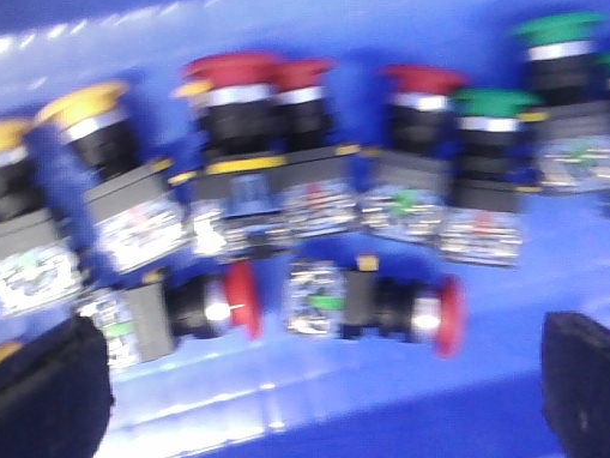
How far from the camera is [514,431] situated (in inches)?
11.24

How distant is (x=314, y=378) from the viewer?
29.1 centimetres

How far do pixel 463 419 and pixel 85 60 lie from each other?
24.2cm

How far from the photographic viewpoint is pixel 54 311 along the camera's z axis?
27.2 cm

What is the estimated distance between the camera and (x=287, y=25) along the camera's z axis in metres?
0.268

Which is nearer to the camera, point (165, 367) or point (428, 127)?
point (428, 127)

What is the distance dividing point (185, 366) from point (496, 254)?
0.509ft

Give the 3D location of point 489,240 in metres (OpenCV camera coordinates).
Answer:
(0.079, 0.005, 0.252)

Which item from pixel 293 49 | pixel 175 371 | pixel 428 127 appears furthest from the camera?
pixel 175 371

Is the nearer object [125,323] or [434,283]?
[125,323]

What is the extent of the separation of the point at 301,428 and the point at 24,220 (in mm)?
158

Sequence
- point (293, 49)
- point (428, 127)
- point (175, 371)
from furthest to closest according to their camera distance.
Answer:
point (175, 371) → point (293, 49) → point (428, 127)

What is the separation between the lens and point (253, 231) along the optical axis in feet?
0.729

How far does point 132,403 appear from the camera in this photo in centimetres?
29.0

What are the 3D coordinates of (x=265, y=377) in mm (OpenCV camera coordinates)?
(-19, 72, 291)

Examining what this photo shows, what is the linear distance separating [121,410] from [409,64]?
214 mm

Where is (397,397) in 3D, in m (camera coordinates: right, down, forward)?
(0.045, 0.083, 0.290)

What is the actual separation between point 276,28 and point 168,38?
4.8 centimetres

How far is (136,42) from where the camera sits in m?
0.266

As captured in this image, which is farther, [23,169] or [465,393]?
[465,393]

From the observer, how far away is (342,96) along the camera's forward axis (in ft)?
0.889

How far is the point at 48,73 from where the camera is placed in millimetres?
267

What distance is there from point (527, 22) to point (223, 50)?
0.454 ft
